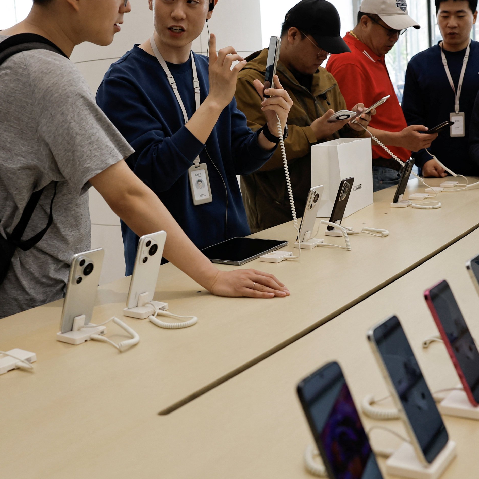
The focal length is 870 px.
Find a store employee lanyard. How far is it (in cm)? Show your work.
Position in the image: (198, 166)
Edge pixels: (152, 35), (206, 201)
Size in pixels = sqrt((206 - 152)^2 + (201 - 35)^2) = 175 px
Real size ≈ 40.4 cm
Distance from the camera = focal length * real size / size in pixels = 870 * 40.4 / 175 = 200.8 cm
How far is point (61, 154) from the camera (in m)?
1.49
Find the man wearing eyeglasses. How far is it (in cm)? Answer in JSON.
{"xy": [379, 84], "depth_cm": 292.2}
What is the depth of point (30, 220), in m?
1.55
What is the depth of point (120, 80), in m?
1.93
